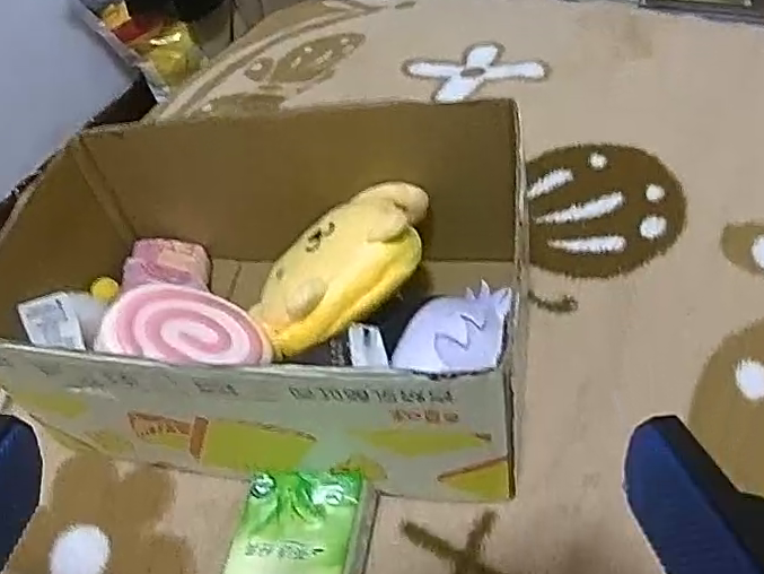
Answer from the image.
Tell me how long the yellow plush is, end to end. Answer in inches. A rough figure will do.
around 4 in
